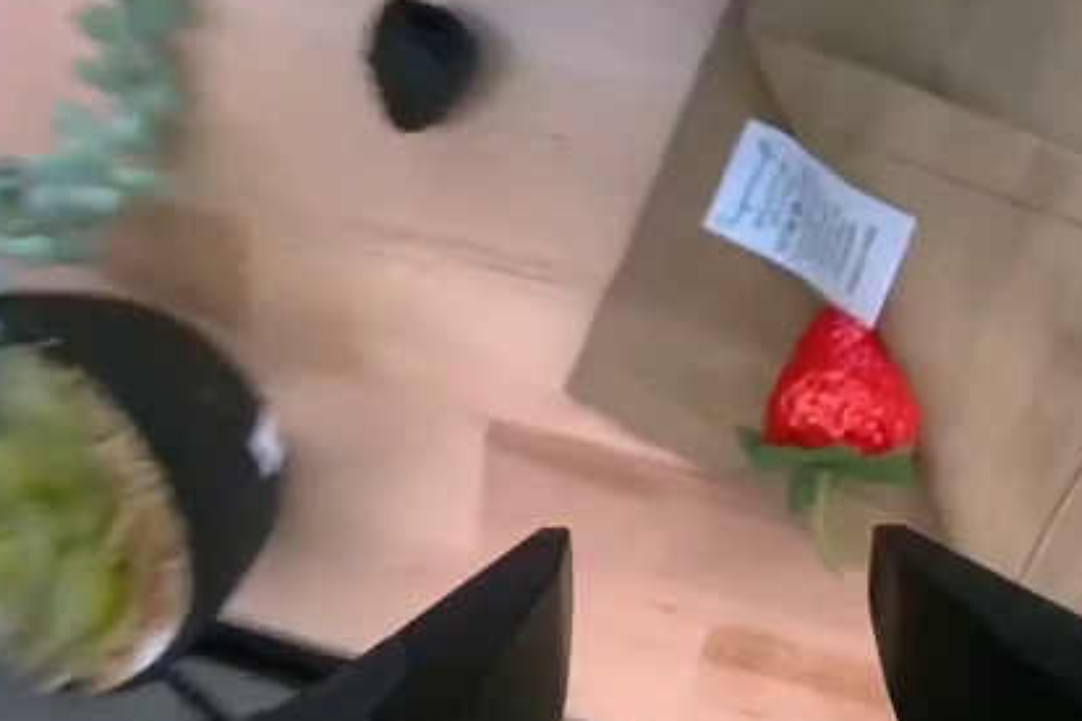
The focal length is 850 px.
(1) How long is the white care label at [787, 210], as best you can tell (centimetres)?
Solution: I'd guess 4.2 centimetres.
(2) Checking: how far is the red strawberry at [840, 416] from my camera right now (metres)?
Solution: Estimated at 0.180 metres.
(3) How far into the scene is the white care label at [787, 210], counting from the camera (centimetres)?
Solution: 18.3 centimetres.
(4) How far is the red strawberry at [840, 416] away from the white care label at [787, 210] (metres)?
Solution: I get 0.046 metres.
